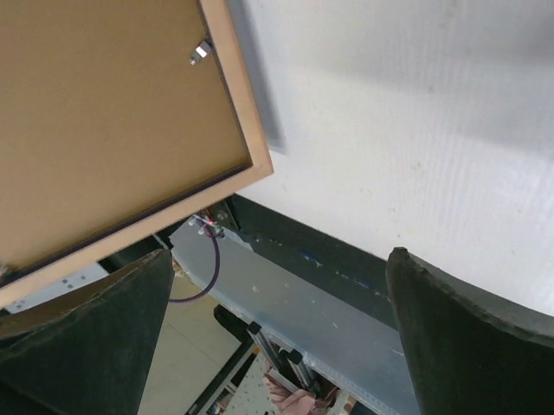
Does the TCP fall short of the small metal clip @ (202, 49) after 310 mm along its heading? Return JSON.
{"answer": false}
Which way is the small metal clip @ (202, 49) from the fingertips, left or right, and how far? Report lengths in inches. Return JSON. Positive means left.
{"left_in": 1.8}
